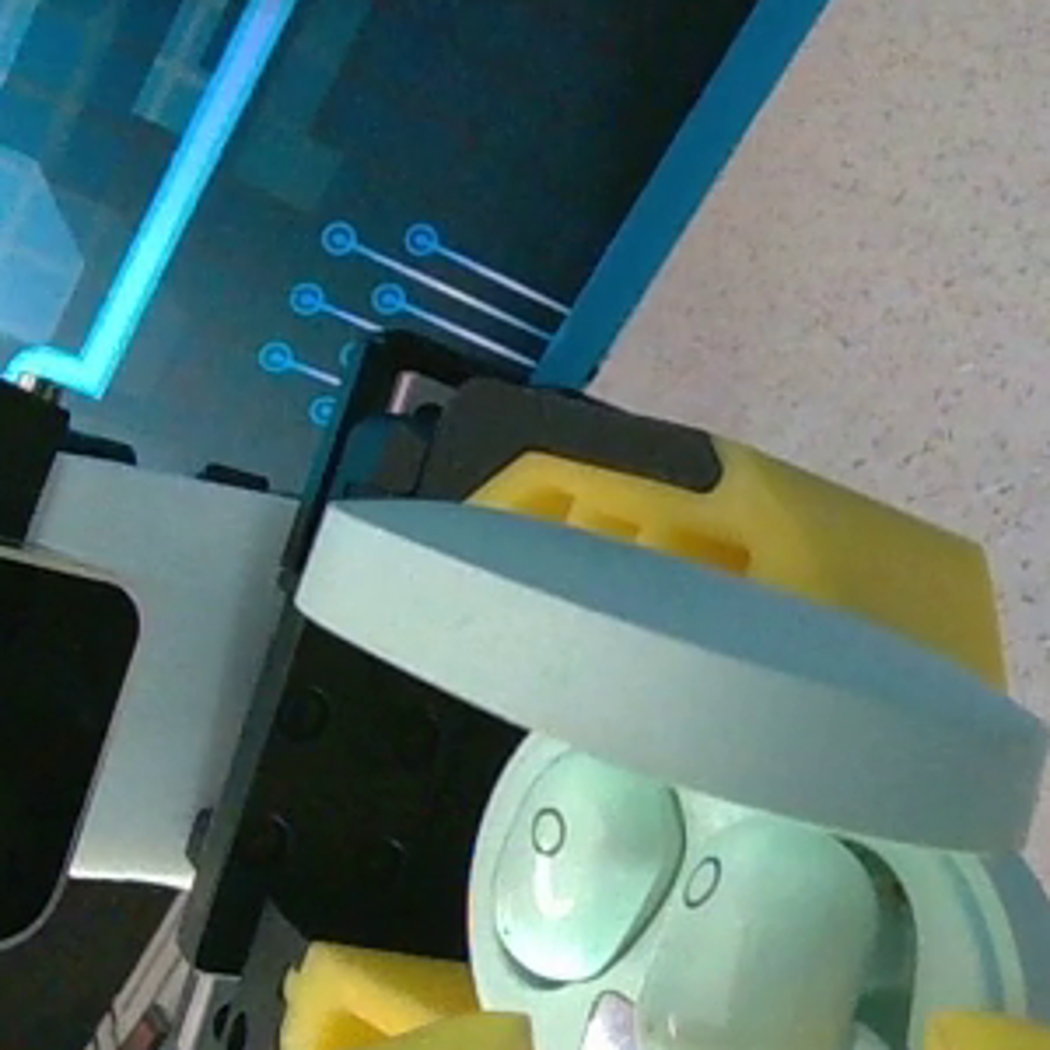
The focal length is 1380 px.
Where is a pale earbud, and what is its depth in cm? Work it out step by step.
Position in the image: (757, 967)
Opposite edges: (656, 942), (859, 996)
Size in the image = √((859 - 656)² + (996 - 942)²) = 210 px
Real size ≈ 1.6 cm
Depth = focal length × real size / size in the image = 1380 × 1.6 / 210 = 10.5 cm
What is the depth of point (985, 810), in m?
0.09
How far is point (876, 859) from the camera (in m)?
0.11
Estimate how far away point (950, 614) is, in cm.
13.9
